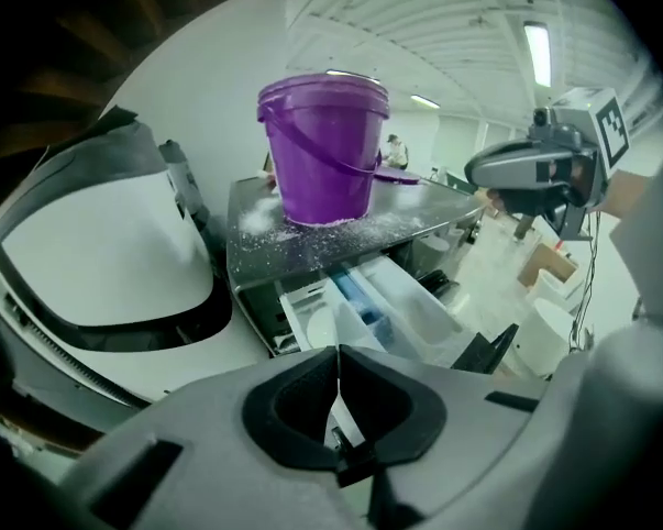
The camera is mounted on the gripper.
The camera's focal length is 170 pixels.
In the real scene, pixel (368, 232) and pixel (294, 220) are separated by 10 cm, point to point.
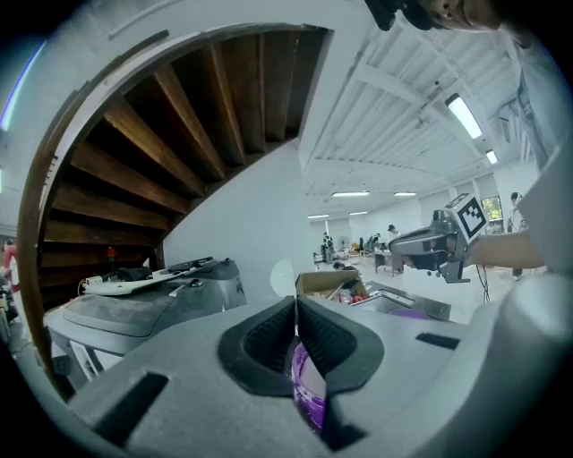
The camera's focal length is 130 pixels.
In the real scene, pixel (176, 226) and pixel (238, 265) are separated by 84 cm, point to point.
